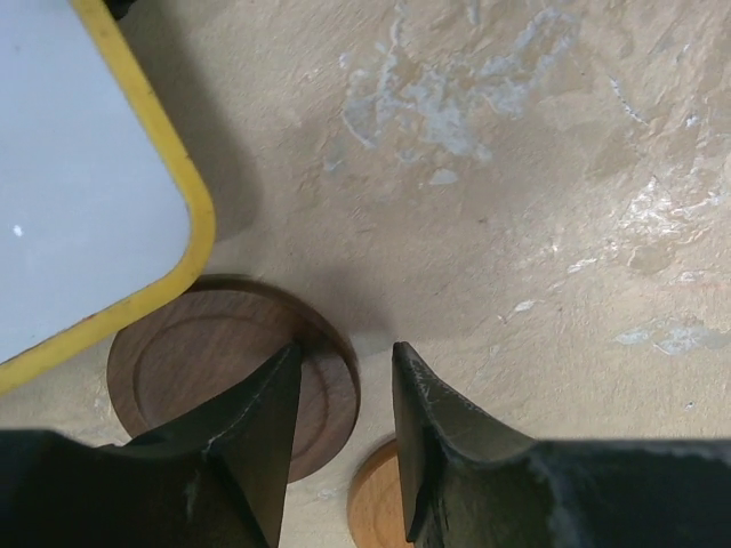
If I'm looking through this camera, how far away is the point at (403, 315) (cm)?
15 cm.
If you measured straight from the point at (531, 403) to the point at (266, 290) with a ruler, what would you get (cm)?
11 cm.
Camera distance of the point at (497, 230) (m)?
0.14 m.
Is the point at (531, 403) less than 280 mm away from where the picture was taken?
Yes.
